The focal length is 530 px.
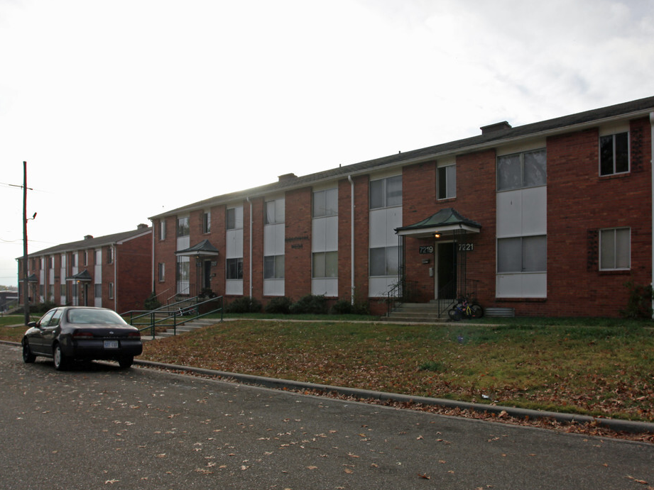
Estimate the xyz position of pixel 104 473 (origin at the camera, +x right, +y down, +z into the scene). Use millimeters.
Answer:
(-1943, 2006, 4795)

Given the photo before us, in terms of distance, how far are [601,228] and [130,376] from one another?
42.8 ft

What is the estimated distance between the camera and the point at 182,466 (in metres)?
4.95

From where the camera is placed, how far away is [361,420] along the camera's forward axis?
6819mm

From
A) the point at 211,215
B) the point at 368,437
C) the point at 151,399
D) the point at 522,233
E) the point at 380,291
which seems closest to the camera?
the point at 368,437

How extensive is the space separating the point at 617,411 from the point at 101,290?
45035mm

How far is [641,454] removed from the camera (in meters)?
4.97

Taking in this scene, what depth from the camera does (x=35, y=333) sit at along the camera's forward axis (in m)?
13.7

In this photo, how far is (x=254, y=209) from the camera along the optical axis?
91.6 feet

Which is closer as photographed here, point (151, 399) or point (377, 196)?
point (151, 399)

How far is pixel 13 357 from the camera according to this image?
53.0 feet

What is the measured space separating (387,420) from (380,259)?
1477 centimetres

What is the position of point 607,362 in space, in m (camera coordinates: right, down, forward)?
(4.70, 1.98, 8.46)

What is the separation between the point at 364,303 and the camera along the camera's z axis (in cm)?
2112

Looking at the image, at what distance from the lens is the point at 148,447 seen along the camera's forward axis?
220 inches

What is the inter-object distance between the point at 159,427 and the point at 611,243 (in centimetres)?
1339

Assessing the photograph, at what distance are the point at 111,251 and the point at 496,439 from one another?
4288 centimetres

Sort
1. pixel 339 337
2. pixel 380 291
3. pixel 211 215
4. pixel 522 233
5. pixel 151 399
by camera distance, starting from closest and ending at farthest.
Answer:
pixel 151 399 < pixel 339 337 < pixel 522 233 < pixel 380 291 < pixel 211 215

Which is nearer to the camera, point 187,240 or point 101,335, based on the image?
point 101,335

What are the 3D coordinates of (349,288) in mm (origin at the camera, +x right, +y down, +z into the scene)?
(961, 1869, 22345)

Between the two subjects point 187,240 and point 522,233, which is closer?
point 522,233

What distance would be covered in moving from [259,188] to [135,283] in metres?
19.0

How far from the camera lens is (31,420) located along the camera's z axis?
6984 millimetres
